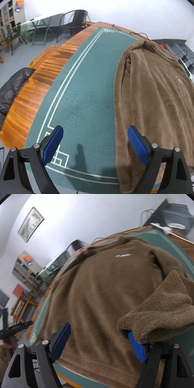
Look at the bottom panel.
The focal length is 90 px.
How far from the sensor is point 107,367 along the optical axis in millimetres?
128

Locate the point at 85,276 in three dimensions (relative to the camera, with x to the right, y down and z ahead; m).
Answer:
(-0.051, -0.060, 0.385)

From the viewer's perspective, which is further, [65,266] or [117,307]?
[65,266]

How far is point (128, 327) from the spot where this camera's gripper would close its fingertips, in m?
0.052

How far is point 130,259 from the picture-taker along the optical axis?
30.0 cm

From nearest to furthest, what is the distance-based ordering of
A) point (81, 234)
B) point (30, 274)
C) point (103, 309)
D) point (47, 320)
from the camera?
1. point (103, 309)
2. point (47, 320)
3. point (81, 234)
4. point (30, 274)

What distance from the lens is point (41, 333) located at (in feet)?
0.982

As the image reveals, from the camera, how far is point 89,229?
177.4 centimetres

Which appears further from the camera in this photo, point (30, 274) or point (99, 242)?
point (30, 274)

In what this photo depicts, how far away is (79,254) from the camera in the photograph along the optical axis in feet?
1.701

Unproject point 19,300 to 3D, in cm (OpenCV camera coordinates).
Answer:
(-260.0, 25.8, 226.2)

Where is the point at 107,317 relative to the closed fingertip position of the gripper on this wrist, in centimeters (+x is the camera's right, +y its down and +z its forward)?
(2.1, 1.4, 8.0)

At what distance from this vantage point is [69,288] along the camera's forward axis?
0.395 meters

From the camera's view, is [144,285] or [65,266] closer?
[144,285]

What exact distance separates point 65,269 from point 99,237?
1821 millimetres

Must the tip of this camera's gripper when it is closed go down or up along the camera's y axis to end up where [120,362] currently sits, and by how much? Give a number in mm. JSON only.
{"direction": "down", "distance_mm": 80}

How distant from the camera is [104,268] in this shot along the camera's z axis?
346 millimetres

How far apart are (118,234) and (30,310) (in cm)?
341.3

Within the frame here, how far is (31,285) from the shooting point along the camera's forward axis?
10.509 feet

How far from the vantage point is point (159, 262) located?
0.639ft

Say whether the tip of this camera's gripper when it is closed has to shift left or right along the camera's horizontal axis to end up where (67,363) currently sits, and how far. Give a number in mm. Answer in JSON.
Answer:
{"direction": "left", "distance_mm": 77}

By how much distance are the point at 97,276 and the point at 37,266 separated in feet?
11.175

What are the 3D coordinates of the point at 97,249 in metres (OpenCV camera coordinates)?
(0.004, -0.239, 0.494)

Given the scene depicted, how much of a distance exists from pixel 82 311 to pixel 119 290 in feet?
0.400

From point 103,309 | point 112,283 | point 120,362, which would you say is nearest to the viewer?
point 120,362

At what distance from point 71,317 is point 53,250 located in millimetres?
2758

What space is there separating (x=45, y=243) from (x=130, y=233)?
2630mm
